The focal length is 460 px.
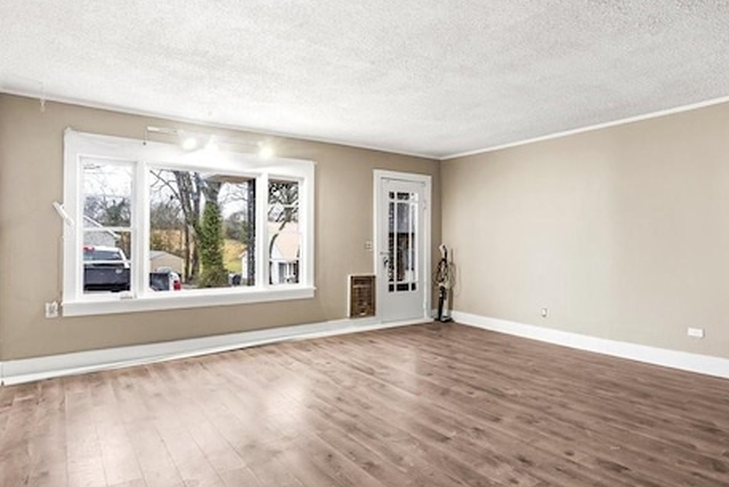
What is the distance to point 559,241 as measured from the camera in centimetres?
567

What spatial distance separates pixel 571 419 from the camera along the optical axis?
3199mm

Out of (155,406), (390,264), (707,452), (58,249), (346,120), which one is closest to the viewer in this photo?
(707,452)

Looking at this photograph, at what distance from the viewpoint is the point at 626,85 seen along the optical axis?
3978 millimetres

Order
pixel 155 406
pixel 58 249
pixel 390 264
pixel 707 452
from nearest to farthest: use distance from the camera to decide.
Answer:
pixel 707 452, pixel 155 406, pixel 58 249, pixel 390 264

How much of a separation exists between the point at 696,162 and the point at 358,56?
138 inches

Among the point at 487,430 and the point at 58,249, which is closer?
the point at 487,430

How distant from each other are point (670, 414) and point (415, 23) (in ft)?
10.6

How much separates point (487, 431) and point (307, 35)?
2.82 m

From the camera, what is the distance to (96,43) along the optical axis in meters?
3.15

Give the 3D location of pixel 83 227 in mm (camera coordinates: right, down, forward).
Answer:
(-2743, -152, 4447)

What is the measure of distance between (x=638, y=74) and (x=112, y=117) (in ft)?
15.8

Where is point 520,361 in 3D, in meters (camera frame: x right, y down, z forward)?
(1.62, 1.23, 4.76)

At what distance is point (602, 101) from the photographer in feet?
14.5

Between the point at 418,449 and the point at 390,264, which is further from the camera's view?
the point at 390,264

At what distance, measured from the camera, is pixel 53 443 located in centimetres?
275

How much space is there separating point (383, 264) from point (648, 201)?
131 inches

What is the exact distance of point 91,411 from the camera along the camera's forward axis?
328 centimetres

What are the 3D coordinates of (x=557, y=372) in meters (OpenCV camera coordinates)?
(1.83, 1.23, 4.36)

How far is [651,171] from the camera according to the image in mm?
4825

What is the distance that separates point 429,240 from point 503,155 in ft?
5.42

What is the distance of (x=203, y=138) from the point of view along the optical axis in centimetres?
514

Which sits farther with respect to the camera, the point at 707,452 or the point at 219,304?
the point at 219,304
